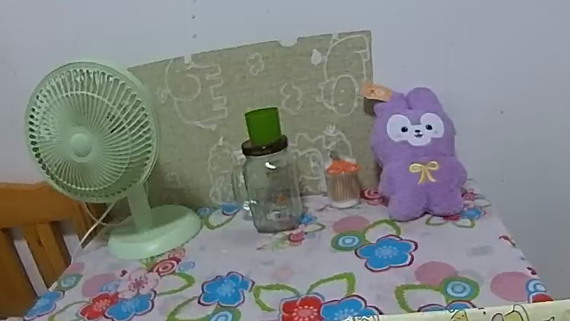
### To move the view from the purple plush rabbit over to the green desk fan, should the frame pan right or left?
left

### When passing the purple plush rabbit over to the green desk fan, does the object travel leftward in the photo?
yes

